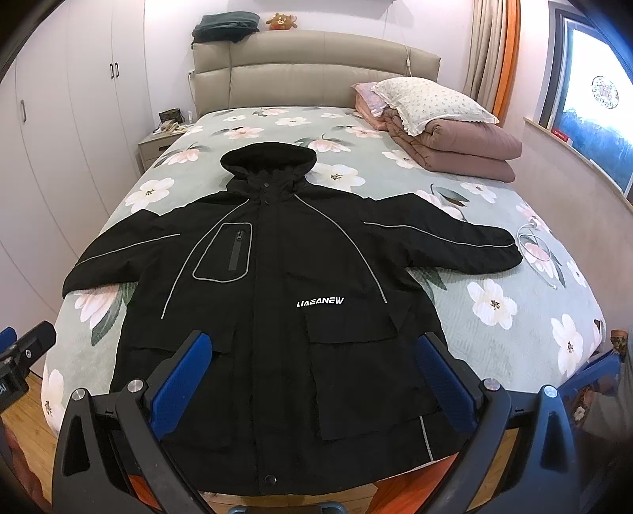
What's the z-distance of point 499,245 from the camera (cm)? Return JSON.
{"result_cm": 52.2}
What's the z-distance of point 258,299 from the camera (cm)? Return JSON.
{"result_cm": 32.9}
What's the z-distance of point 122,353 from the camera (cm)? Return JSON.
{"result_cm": 25.1}
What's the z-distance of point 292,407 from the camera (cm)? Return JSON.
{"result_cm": 24.0}
